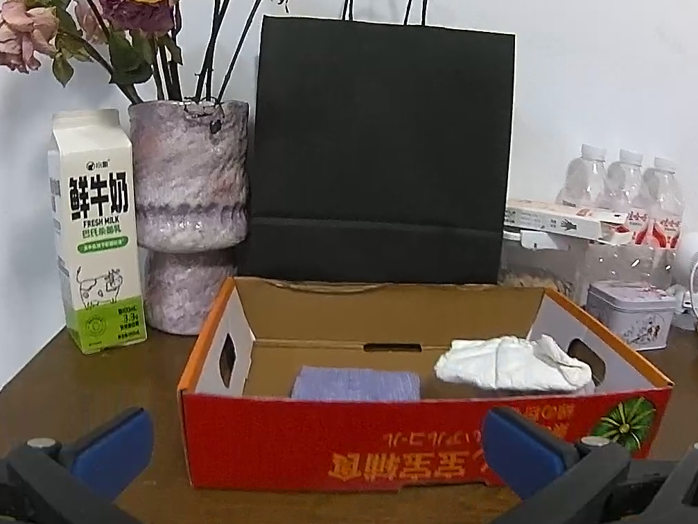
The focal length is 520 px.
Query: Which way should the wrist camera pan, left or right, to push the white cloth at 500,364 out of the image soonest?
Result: left
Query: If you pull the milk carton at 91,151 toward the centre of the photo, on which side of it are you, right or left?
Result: right
